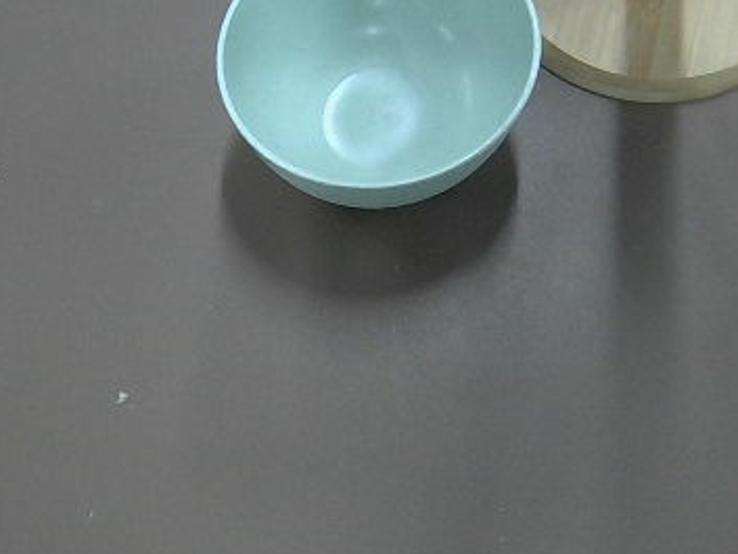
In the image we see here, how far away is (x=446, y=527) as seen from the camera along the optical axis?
1.270ft

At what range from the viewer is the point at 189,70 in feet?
1.578

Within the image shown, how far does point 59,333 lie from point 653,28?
30.3 centimetres

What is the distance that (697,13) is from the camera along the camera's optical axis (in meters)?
0.462

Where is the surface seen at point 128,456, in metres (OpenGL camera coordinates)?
(-0.103, -0.077, -0.406)

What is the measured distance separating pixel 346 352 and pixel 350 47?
14.5cm

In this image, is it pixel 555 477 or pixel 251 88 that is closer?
pixel 555 477

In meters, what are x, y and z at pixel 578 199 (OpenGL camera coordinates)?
(0.092, 0.034, -0.441)

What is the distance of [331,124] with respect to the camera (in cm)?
45.1

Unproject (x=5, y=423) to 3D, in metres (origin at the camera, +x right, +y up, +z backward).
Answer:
(-0.161, -0.064, -0.415)

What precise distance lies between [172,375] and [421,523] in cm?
12.6

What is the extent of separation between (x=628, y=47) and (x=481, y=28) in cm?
7.0

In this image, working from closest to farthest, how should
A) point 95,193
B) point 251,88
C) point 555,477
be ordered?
point 555,477 < point 251,88 < point 95,193

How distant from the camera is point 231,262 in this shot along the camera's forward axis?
0.439 m

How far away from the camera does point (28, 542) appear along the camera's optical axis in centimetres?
39.3

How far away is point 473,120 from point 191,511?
8.26 inches

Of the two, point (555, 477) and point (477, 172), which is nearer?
point (555, 477)

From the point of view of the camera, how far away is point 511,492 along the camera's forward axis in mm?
392

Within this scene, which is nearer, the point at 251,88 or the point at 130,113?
the point at 251,88

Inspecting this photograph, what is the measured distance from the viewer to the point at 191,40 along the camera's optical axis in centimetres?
48.8

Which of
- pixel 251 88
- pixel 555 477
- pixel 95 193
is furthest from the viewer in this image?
pixel 95 193

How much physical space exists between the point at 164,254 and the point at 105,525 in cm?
12.6

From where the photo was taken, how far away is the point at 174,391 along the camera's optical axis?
0.416m
